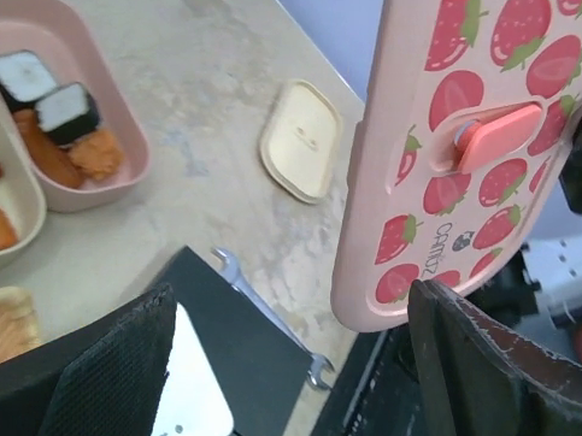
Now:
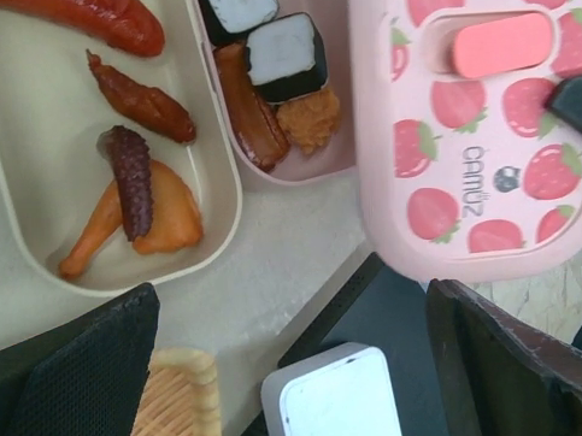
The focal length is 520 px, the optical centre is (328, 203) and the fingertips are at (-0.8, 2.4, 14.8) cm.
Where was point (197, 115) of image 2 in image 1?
[1, 158]
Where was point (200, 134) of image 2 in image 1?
[6, 172]
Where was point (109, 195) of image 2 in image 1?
out of view
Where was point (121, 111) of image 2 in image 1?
out of view
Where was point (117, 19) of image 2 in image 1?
out of view
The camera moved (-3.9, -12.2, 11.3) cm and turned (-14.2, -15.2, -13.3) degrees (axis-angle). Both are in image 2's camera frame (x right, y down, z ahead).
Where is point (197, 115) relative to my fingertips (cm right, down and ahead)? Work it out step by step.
Same point in image 1: (1, 158)
Lens distortion: small
Corrected for the turn = (1, 158) rotated by (14.2, 15.2, 13.3) degrees = (186, -20)
Parallax in y = -20 - 115 = -135 px
Pixels from centre = -20 - 203 = -223 px
Depth = (focal length * move down - pixels from centre * move ahead) / parallax = (520 * (-12.2) - (-223) * 11.3) / (-135) = (-6344 - (-2519.9)) / (-135) = -3824.1 / (-135) = 28.3 cm
Right of the camera = (x - centre x) * depth / focal length = (197 - 328) * 28.3 / 520 = -7.1 cm
Down from the camera = (y - centre y) * depth / focal length = (115 - 203) * 28.3 / 520 = -4.8 cm
Offset = (right, down, depth) - fingertips = (-7.1, -4.8, 28.3) - (-0.8, 2.4, 14.8) = (-6.3, -7.2, 13.5) cm
Between the fingers? no
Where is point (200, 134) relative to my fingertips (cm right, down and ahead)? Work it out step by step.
Same point in image 1: (6, 172)
Lens distortion: small
Corrected for the turn = (6, 172) rotated by (14.2, 15.2, 13.3) degrees = (189, -6)
Parallax in y = -6 - 134 = -140 px
Pixels from centre = -6 - 203 = -209 px
Depth = (focal length * move down - pixels from centre * move ahead) / parallax = (520 * (-12.2) - (-209) * 11.3) / (-140) = (-6344 - (-2361.7)) / (-140) = -3982.3 / (-140) = 28.4 cm
Right of the camera = (x - centre x) * depth / focal length = (200 - 328) * 28.4 / 520 = -7.0 cm
Down from the camera = (y - centre y) * depth / focal length = (134 - 203) * 28.4 / 520 = -3.8 cm
Offset = (right, down, depth) - fingertips = (-7.0, -3.8, 28.4) - (-0.8, 2.4, 14.8) = (-6.2, -6.2, 13.6) cm
Between the fingers? no
